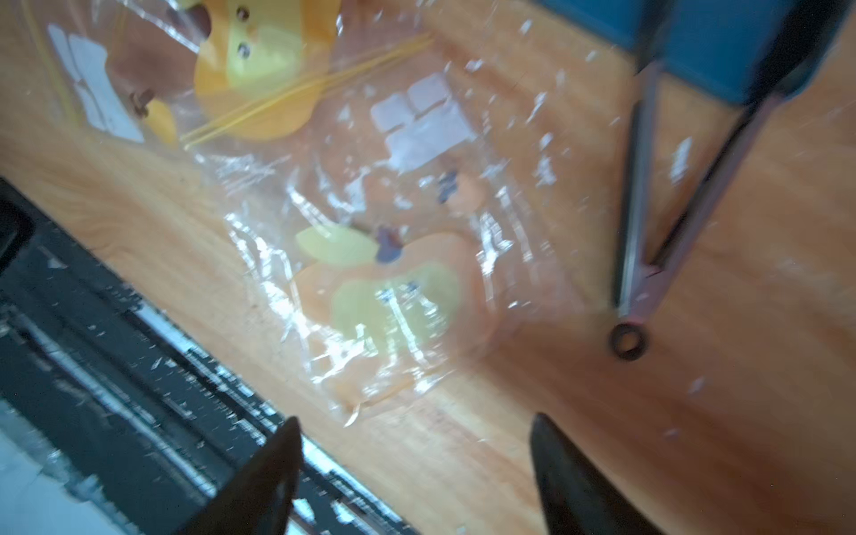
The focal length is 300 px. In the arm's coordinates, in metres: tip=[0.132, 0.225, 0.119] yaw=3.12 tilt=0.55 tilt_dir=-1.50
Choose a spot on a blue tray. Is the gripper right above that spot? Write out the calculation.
Blue tray: pixel (723, 34)
Spot straight below the gripper: (429, 355)
Offset right in the picture: about 0.204 m
Offset up in the picture: about 0.207 m
Picture right, in the arm's axes = (cos(yaw), sin(yaw)) = (cos(3.12), sin(3.12)) = (-1.000, 0.022)
Picture up, in the arm's axes = (-sin(yaw), cos(yaw)) = (-0.022, -1.000)
Move = offset right * picture right + offset up * picture up = 0.204 * (-1.000, 0.022) + 0.207 * (-0.022, -1.000) = (-0.209, -0.203) m
Goal = tip + move = (0.132, 0.225) + (-0.209, -0.203) = (-0.077, 0.022) m
Distance to move = sqrt((-0.209)^2 + (-0.203)^2) = 0.291 m
Lined up (within 0.02 m)? 0.291 >= 0.02, so no
